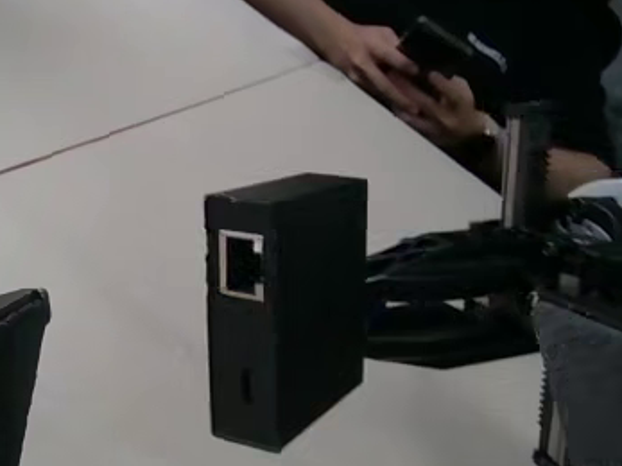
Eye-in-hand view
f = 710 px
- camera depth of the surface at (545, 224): 19.7cm.
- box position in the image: (285, 302)
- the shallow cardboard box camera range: Shallow cardboard box not visible.
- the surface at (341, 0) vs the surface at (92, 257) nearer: The surface at (92, 257).
